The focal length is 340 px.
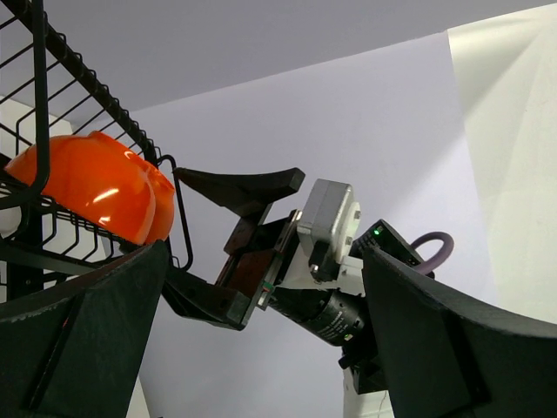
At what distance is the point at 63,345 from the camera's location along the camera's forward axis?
0.259 ft

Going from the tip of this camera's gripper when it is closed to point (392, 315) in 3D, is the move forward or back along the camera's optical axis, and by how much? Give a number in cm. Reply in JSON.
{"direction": "back", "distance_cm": 3.9}

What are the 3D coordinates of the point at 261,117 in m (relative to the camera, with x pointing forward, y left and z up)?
(0.783, 0.036, 0.216)

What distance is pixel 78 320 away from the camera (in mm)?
84

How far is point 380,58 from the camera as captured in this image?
2.575ft

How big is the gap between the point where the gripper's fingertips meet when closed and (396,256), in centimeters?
16.1

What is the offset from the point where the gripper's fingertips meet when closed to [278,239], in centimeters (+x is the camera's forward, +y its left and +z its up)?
(11.2, -0.7, -0.4)

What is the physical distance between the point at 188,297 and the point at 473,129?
87.6 centimetres

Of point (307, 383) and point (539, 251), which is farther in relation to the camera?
point (539, 251)

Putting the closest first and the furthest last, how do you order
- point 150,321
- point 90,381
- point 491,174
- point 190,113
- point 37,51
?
point 90,381, point 150,321, point 37,51, point 190,113, point 491,174

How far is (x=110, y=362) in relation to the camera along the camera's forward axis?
10.1cm

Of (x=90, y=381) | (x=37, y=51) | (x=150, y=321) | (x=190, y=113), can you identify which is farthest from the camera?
(x=190, y=113)

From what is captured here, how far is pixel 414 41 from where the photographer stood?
0.79 m

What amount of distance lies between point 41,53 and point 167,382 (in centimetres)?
77.9

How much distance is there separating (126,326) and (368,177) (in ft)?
2.45

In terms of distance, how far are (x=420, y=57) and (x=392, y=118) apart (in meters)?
0.16

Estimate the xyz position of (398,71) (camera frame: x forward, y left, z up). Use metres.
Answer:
(0.788, -0.282, 0.325)

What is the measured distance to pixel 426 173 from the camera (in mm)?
804

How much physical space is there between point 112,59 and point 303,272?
0.53m

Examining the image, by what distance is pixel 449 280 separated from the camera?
0.82 meters

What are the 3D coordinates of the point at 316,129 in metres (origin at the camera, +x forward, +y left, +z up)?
(0.788, -0.091, 0.189)

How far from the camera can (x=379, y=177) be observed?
2.623 ft

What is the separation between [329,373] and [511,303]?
0.51 m

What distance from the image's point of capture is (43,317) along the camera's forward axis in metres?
0.07

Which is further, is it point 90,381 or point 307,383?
point 307,383

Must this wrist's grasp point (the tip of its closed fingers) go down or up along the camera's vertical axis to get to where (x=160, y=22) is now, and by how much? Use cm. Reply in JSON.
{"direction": "up", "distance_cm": 29.8}

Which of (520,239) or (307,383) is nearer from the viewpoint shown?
(307,383)
